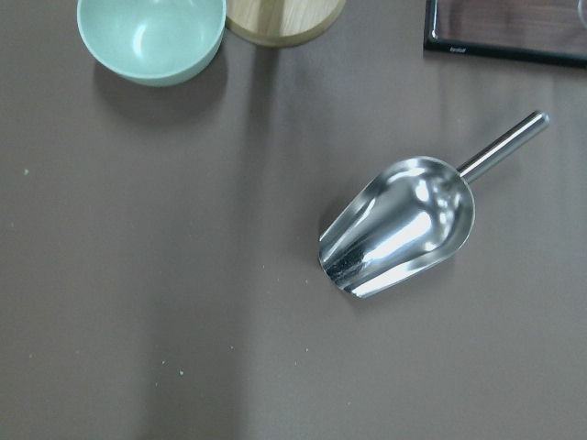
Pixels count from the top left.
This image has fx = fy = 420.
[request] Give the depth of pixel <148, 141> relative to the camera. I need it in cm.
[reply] Roughly 42 centimetres.
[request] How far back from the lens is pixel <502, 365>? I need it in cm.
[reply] Roughly 40 centimetres.
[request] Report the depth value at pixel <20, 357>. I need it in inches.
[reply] Roughly 15 inches.
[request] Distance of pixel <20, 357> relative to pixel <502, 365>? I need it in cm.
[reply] Roughly 45 centimetres.
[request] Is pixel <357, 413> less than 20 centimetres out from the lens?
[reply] No.
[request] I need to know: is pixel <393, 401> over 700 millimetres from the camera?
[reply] No.
